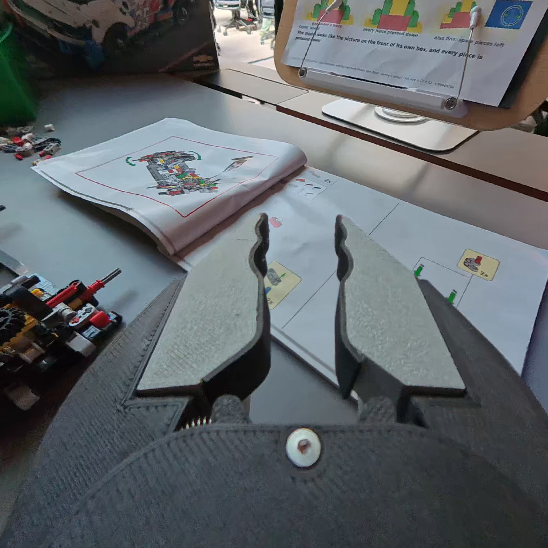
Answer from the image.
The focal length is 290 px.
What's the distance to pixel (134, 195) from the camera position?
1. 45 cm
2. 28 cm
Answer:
2.
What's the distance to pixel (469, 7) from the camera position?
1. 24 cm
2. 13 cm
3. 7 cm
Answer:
1.
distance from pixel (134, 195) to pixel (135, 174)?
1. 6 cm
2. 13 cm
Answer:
1.
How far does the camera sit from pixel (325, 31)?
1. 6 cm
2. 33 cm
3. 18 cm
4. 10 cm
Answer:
2.
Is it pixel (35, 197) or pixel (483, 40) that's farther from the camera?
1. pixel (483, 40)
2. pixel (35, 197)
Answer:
2.
